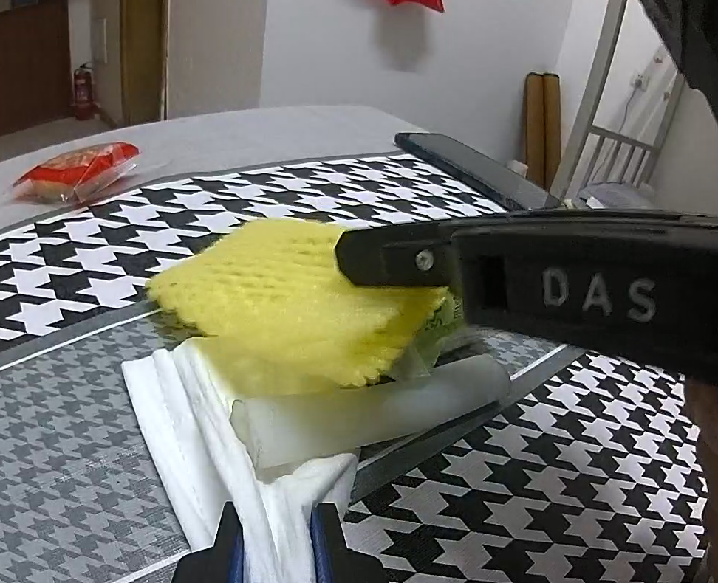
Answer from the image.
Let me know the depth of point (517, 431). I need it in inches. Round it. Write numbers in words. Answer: seven inches
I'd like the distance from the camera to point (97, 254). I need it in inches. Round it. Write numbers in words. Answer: eight inches
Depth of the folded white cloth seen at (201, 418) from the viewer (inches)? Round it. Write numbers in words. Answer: five inches
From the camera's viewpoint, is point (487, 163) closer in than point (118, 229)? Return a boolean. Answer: false
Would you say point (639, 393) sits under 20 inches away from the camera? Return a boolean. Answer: true
